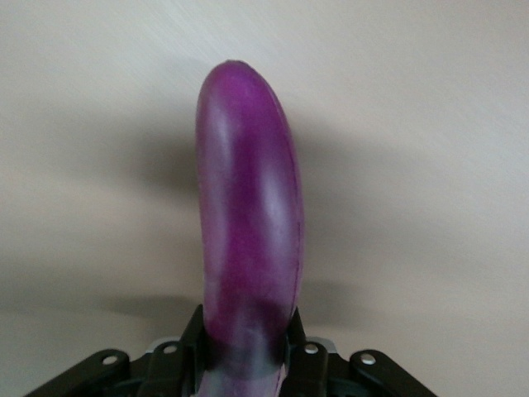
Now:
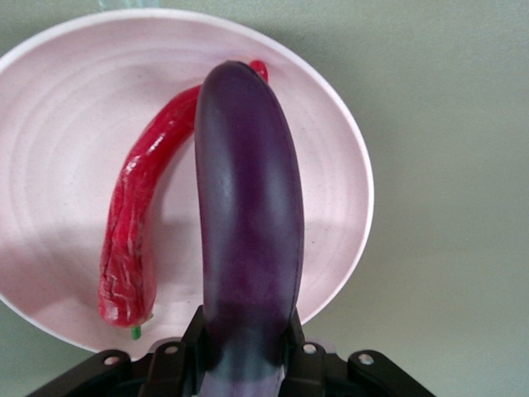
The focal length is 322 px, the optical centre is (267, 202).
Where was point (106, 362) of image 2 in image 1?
on the gripper
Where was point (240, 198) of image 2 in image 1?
moved
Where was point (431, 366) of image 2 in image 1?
out of view
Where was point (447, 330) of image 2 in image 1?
out of view
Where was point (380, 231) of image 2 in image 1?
out of view
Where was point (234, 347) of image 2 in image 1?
moved
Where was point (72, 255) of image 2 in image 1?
out of view
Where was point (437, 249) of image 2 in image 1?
out of view
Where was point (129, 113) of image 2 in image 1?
out of view
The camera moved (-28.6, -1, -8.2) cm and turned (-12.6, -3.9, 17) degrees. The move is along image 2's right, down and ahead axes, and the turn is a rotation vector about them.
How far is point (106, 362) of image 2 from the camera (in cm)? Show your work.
Same point in image 1: it moves with the camera, so can't triangulate
Depth by eye ≈ 10.6 cm
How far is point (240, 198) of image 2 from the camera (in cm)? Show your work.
Same point in image 1: it moved, so can't triangulate
Depth by eye ≈ 9.9 cm
